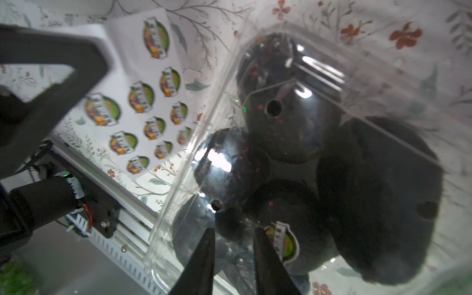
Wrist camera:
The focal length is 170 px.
Taken left-right from the claw, the round sticker at x=284, y=244 is located 1.2 in to the right.
